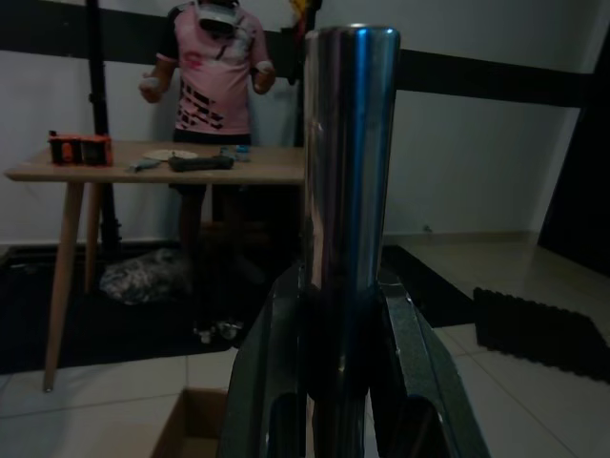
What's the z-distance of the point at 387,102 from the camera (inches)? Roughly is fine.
3 in.

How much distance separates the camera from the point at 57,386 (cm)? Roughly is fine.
119 cm.

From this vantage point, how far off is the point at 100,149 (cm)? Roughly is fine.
107 cm.

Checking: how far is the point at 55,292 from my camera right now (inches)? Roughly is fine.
45 in.

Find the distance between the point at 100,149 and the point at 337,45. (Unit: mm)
1172 mm.

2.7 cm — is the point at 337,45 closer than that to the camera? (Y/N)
N.

